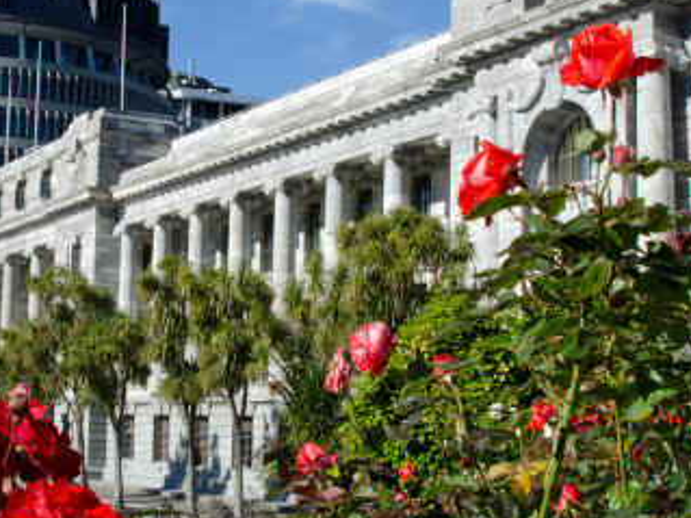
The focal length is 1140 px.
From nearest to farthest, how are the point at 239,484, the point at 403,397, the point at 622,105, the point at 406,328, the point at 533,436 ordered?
the point at 403,397 < the point at 533,436 < the point at 406,328 < the point at 622,105 < the point at 239,484

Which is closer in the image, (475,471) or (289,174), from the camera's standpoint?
(475,471)

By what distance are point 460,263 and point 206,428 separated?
20.8 metres

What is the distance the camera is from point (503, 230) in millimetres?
29122

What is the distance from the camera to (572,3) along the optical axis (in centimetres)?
2869

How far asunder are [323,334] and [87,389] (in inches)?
558

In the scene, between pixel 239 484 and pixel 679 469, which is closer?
pixel 679 469

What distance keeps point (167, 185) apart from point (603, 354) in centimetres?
4631

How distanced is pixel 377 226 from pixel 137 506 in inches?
681

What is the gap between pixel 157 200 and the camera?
167ft

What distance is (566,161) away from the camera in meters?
30.3

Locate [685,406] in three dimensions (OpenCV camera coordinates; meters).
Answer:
(1.58, 0.69, 5.48)

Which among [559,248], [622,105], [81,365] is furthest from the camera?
[81,365]

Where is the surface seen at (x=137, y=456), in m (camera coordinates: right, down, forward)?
(-9.31, 8.84, 50.60)

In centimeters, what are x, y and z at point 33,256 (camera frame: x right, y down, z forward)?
(-1655, -13, 5965)

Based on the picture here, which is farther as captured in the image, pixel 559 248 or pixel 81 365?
pixel 81 365

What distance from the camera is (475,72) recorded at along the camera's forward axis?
107 ft

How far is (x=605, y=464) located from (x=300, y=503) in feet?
5.32

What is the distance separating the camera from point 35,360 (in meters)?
43.8

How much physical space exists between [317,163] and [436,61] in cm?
836

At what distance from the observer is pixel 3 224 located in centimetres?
6306

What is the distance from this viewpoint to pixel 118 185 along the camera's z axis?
53.1m

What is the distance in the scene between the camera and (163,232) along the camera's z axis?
50.5 metres
